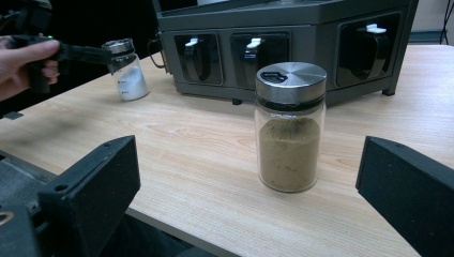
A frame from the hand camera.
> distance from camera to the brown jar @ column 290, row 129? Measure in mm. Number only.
178
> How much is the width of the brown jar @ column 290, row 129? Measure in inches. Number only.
2.1
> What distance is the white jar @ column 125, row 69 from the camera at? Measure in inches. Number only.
16.7
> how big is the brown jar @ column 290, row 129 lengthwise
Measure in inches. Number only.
4.4
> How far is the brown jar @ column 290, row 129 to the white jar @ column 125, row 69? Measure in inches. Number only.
14.0
